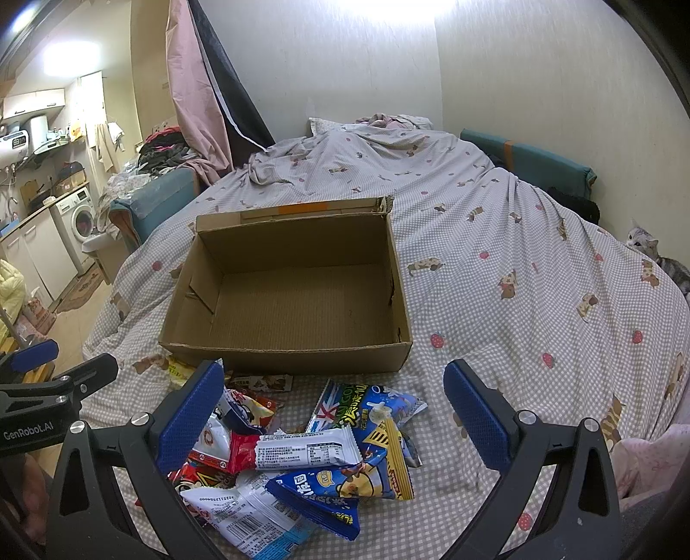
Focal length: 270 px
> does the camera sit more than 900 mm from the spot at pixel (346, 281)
No
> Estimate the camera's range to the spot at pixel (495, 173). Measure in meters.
0.714 m from the camera.
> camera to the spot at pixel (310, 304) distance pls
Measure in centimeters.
About 38.5 cm from the camera.
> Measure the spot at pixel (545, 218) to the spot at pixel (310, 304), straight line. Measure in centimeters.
Somewhere around 60.1 cm.
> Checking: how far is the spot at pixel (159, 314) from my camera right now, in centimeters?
Somewhere near 42.3 cm.
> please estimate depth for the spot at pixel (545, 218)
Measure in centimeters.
Its depth is about 48.6 cm.
